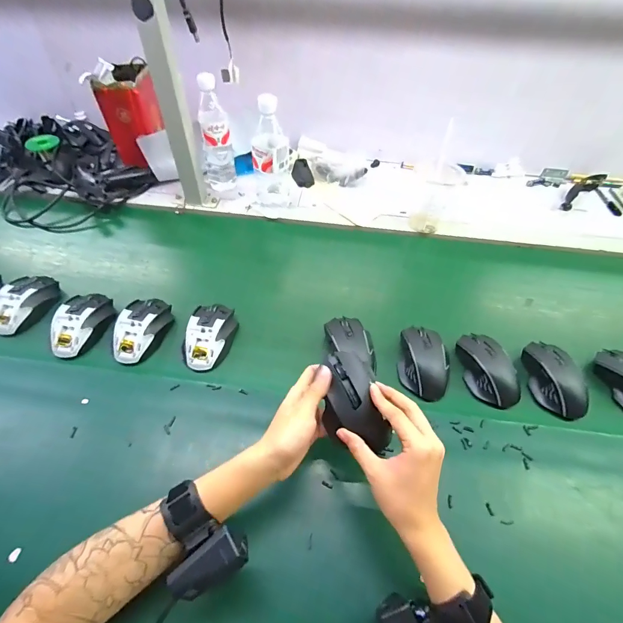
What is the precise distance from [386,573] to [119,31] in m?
1.20

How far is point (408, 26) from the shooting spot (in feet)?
2.57

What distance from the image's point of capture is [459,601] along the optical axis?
0.31 metres

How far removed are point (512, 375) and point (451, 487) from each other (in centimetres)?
18.5

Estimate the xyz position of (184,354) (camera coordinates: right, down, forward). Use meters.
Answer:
(-0.190, 0.064, 0.540)

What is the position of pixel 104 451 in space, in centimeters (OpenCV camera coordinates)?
(-26.1, 17.6, 45.4)

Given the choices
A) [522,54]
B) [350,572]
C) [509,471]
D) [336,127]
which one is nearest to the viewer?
[350,572]

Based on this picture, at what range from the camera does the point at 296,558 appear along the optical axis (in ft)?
1.26

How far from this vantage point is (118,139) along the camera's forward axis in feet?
2.63

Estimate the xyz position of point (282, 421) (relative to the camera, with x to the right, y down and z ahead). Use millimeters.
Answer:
(-30, 113, 369)

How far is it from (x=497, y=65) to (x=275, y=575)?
1.00 meters

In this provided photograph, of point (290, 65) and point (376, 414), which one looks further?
point (290, 65)

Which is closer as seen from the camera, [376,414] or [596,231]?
[376,414]

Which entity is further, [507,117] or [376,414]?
[507,117]

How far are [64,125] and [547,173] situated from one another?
3.977 feet

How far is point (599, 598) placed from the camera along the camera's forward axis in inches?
14.68

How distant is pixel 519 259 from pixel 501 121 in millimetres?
329

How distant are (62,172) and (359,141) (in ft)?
2.29

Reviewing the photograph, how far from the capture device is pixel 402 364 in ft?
1.77

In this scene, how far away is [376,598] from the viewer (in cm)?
35.1

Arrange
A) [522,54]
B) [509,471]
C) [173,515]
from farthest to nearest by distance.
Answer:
[522,54] > [509,471] > [173,515]

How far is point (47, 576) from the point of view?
315mm

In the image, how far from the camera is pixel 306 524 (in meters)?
0.41
